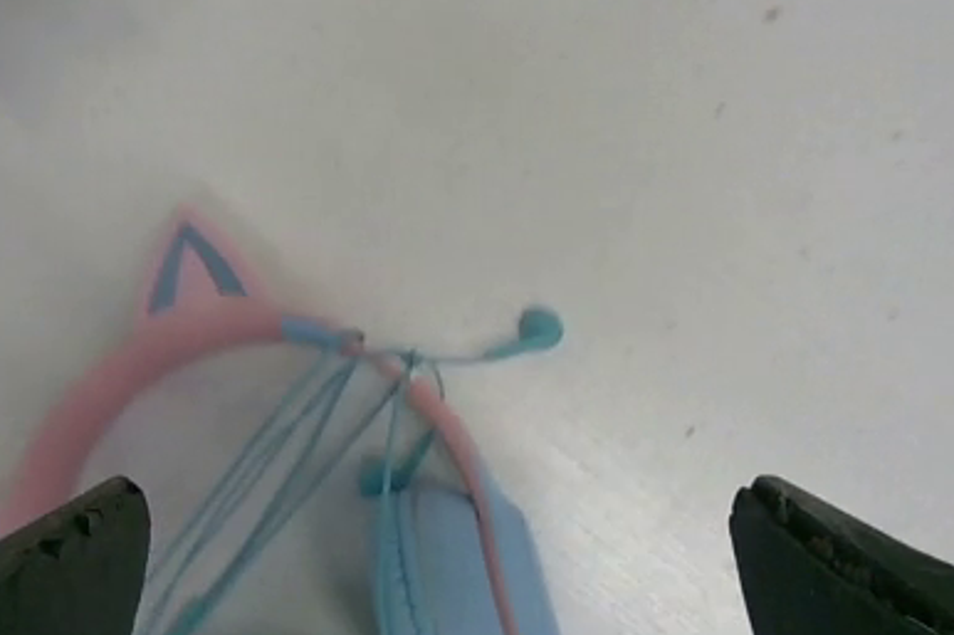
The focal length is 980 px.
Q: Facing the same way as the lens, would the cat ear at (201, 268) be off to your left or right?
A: left
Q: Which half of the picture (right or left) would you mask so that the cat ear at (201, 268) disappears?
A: left
